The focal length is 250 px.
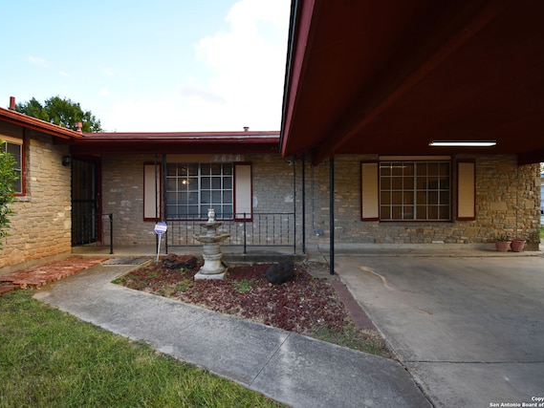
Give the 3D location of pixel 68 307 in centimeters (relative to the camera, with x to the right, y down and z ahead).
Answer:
(-270, 137, 327)

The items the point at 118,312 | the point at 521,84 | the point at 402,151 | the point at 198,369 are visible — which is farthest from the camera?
the point at 402,151

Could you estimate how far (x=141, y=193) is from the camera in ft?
23.8

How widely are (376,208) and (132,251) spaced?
665 centimetres

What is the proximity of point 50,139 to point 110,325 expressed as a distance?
5.09 meters

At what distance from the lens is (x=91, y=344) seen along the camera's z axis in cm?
239

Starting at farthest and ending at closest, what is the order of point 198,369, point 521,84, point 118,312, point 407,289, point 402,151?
point 402,151, point 407,289, point 118,312, point 521,84, point 198,369

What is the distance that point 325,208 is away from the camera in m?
7.17

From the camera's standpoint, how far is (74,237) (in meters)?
6.75

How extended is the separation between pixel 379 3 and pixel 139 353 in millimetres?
3202

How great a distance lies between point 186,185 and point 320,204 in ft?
12.9

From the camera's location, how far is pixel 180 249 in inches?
260

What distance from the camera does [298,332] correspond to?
276cm

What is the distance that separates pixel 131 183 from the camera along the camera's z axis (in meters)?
7.23

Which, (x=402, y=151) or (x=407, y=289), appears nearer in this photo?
(x=407, y=289)

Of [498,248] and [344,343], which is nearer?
[344,343]

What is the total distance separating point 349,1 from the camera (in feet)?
4.46

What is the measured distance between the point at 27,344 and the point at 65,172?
5003 millimetres

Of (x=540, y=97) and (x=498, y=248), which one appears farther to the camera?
(x=498, y=248)

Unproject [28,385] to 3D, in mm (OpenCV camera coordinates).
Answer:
(-1832, 1364, 1847)

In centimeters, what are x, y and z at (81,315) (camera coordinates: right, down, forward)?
(-234, 138, 304)

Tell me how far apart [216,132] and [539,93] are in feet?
19.2

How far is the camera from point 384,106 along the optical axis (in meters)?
2.52
